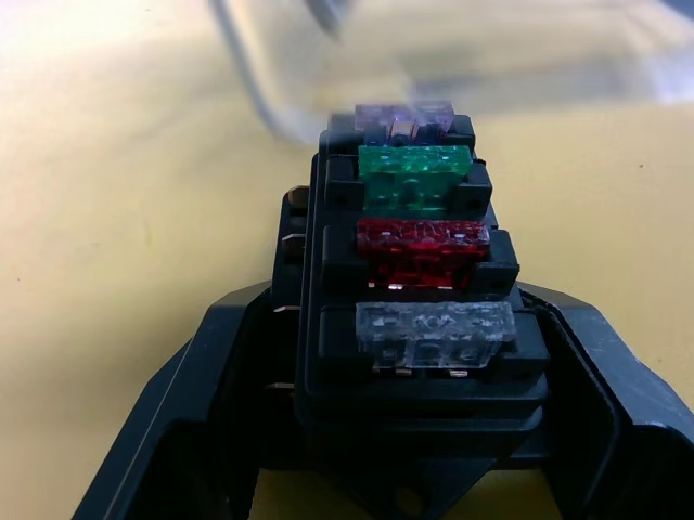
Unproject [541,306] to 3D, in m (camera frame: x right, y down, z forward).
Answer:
(0.034, 0.008, 0.075)

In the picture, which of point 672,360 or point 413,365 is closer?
point 413,365

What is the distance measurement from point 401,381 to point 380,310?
12 mm

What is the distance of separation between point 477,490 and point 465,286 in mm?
37

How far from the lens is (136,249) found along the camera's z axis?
0.377 ft

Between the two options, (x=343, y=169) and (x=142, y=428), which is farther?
(x=343, y=169)

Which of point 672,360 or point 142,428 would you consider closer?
point 142,428

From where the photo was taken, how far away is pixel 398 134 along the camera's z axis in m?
0.087

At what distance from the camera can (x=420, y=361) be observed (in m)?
0.061

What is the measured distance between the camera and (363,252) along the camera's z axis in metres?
0.066

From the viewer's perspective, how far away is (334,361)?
0.192ft

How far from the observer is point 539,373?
61 millimetres

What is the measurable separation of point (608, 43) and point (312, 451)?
17.5cm

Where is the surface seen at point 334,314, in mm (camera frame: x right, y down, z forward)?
(-2, 8, 62)

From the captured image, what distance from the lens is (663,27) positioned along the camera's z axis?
0.160 meters

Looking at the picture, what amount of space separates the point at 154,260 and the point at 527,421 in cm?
9.5

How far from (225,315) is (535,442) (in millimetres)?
56

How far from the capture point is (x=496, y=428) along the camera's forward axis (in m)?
0.064

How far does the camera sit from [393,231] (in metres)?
0.067

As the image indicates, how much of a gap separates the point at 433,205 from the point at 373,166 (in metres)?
0.014

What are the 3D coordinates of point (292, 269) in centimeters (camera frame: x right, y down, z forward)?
(-1.1, 0.2, 8.3)
